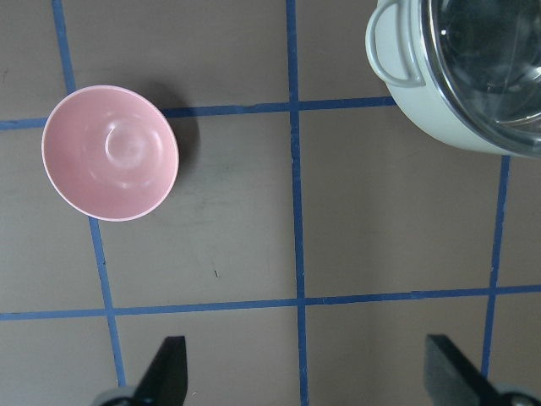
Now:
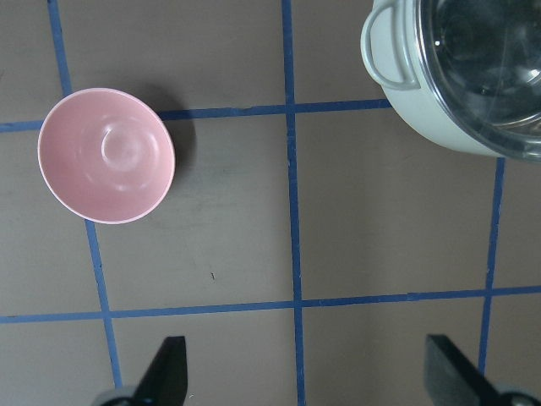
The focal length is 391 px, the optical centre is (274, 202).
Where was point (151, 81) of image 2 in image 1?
[155, 79]
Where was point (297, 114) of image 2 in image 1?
[300, 112]
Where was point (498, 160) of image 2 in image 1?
[503, 158]
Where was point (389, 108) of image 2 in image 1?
[393, 106]
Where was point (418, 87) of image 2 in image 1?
[423, 84]
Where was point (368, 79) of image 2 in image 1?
[373, 76]
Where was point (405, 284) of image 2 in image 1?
[409, 282]
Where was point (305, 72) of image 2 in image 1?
[309, 69]
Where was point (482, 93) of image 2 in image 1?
[487, 90]
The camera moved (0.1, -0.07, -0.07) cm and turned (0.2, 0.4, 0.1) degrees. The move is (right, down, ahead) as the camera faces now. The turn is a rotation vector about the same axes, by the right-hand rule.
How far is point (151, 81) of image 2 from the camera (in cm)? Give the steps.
Match in image 1: (155, 79)
Lens distortion: small
Corrected for the turn = (155, 79) rotated by (-0.2, -0.4, -0.1) degrees = (152, 80)
Disparity in x = 152 − 151 = 1 px, too small to triangulate
Estimated depth ≈ 42.1 cm
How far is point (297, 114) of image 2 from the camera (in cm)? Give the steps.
Match in image 1: (300, 112)
Lens distortion: small
Corrected for the turn = (300, 112) rotated by (-0.2, -0.4, -0.1) degrees = (297, 113)
Disparity in y = 113 − 114 = -1 px, too small to triangulate
Estimated depth ≈ 43.2 cm
